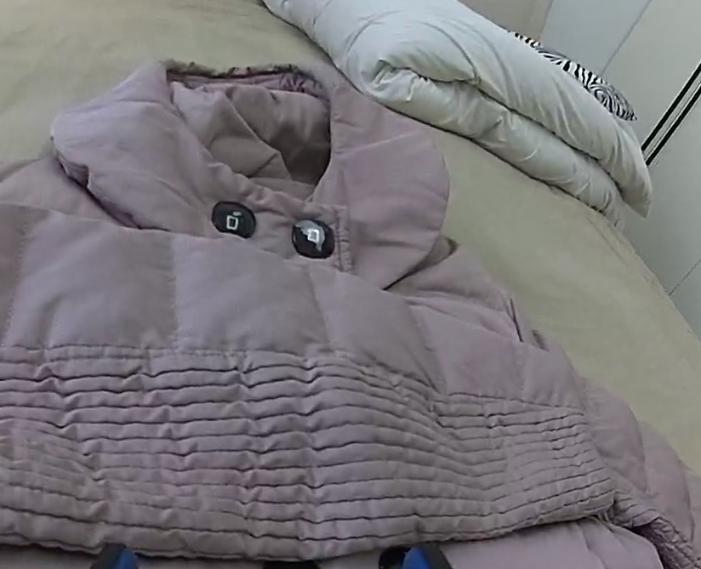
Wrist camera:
Camera distance of the point at (603, 529)? Tell me briefly. -> About 22.6 cm.
The point at (76, 308): less than 10 cm from camera? -> no
what depth is the point at (92, 76) at
Tell me briefly. -> 43.9 cm, roughly.
